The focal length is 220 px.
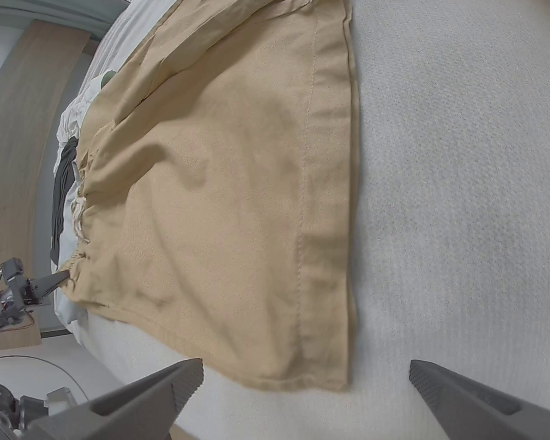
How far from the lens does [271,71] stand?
0.439ft

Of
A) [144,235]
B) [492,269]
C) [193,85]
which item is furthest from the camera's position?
[144,235]

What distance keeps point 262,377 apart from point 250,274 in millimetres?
62

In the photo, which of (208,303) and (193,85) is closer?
(208,303)

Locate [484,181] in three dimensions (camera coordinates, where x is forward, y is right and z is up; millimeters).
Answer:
(62, 78, 18)

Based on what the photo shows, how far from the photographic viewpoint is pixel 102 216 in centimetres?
26.1

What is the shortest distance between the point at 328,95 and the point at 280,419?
0.180m

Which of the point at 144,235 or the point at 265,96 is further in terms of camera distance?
the point at 144,235

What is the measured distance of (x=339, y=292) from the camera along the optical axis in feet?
0.302

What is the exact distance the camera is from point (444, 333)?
64mm

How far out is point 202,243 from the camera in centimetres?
15.1

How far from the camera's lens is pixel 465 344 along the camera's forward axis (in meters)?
0.059

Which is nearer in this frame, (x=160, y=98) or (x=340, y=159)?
(x=340, y=159)

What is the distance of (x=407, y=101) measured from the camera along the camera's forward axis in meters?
0.084

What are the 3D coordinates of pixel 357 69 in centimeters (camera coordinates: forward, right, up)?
(9.9, 4.0, 7.9)

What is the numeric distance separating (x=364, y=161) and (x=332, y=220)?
0.030 meters

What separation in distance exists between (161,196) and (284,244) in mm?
135

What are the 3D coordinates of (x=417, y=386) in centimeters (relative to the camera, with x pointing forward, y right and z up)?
(6.1, 5.5, -6.5)

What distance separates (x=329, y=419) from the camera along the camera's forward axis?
0.084 meters

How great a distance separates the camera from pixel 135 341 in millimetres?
212

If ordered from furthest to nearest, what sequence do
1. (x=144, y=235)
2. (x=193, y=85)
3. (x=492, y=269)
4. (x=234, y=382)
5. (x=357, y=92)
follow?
(x=144, y=235), (x=193, y=85), (x=234, y=382), (x=357, y=92), (x=492, y=269)

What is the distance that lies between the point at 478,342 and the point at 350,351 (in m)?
0.056

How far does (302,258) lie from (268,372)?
7.0 cm
